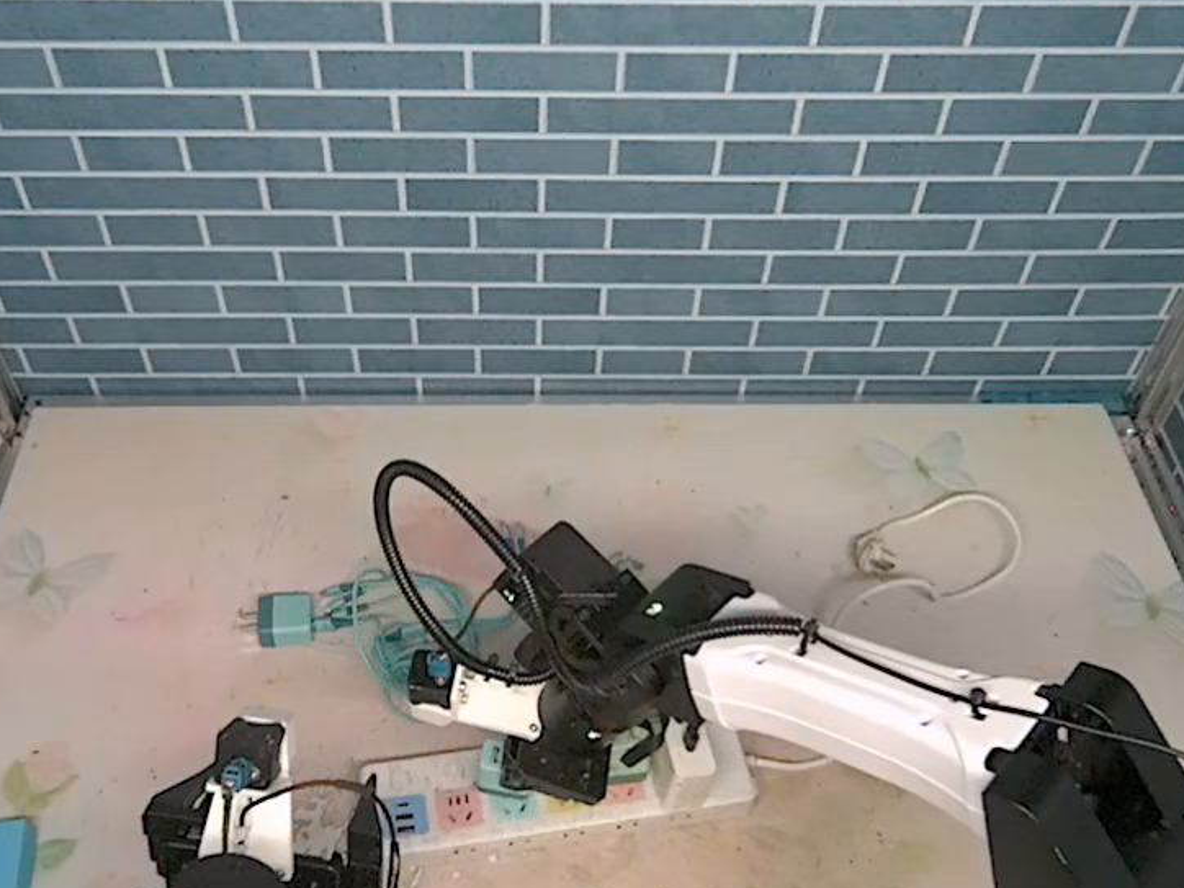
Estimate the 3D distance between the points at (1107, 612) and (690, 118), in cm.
57.6
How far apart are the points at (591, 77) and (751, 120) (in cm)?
14.5
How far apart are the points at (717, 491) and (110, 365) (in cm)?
63.5
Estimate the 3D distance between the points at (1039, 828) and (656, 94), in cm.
71.6
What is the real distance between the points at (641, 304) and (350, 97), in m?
0.34
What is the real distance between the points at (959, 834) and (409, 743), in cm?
44.2
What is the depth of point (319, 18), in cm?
96.1
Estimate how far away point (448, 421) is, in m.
1.23
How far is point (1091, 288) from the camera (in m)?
1.17
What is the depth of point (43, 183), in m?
1.08
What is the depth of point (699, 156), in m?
1.06
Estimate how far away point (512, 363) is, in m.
1.24
